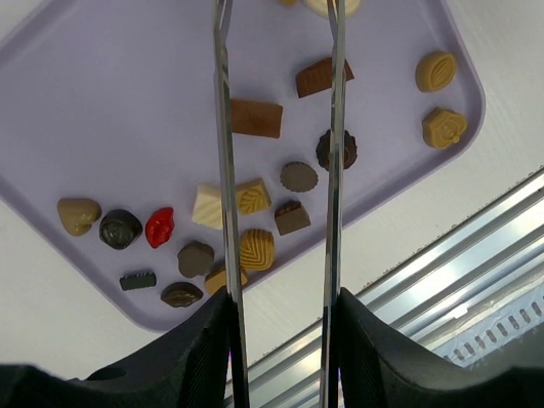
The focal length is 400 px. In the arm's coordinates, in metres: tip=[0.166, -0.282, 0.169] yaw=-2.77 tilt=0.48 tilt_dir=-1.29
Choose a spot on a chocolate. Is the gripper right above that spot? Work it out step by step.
Chocolate: at (121, 228)
Going straight down, the gripper lands at: (274, 190)
Error right in the image ≈ -0.110 m
Error up in the image ≈ -0.023 m
Image right, in the arm's axes = (cos(yaw), sin(yaw)) = (cos(-2.77), sin(-2.77)) = (-0.932, -0.363)
Image up, in the arm's axes = (-sin(yaw), cos(yaw)) = (0.363, -0.932)
Move = error right * image right + error up * image up = -0.110 * (-0.932, -0.363) + (-0.023) * (0.363, -0.932) = (0.094, 0.061) m
Target = tip + move = (0.166, -0.282) + (0.094, 0.061) = (0.260, -0.221) m
Length of the move = sqrt(0.094^2 + 0.061^2) = 0.112 m
Lined up (within 0.02 m)? 0.112 >= 0.02, so no
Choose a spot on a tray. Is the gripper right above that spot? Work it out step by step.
Tray: at (91, 105)
Going straight down, the gripper lands at: (274, 190)
Error right in the image ≈ -0.120 m
Error up in the image ≈ 0.059 m
Image right, in the arm's axes = (cos(yaw), sin(yaw)) = (cos(-2.77), sin(-2.77)) = (-0.932, -0.363)
Image up, in the arm's axes = (-sin(yaw), cos(yaw)) = (0.363, -0.932)
Move = error right * image right + error up * image up = -0.120 * (-0.932, -0.363) + 0.059 * (0.363, -0.932) = (0.133, -0.011) m
Target = tip + move = (0.166, -0.282) + (0.133, -0.011) = (0.299, -0.293) m
Length of the move = sqrt(0.133^2 + (-0.011)^2) = 0.133 m
Lined up (within 0.02 m)? 0.133 >= 0.02, so no
